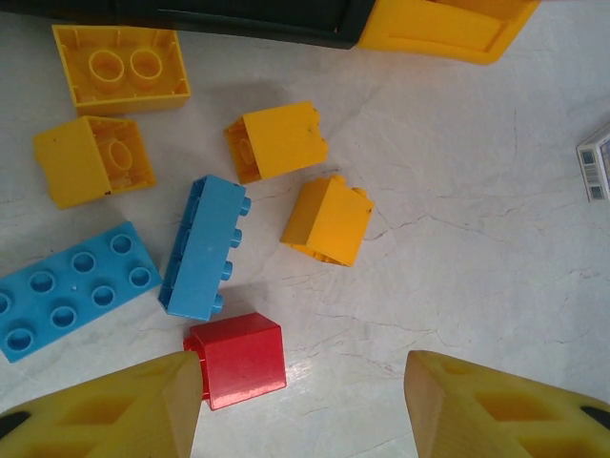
Pushing the yellow brick at 331,214 in a straight line until it touches the blue brick at 53,296: which way does the yellow brick at 331,214 travel in the camera's view, left or right? Answer in JSON.
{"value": "left"}
Turn the image a quarter turn counterclockwise. Which of the yellow brick at 331,214 or the red lego at 240,348 would then be further right? Answer in JSON.
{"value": "the red lego"}
So that the arms' paths don't cross, which object should the right-hand arm in the image handle, the blue brick at 53,296 or the yellow lego at 274,142? Answer in JSON.
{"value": "the yellow lego"}
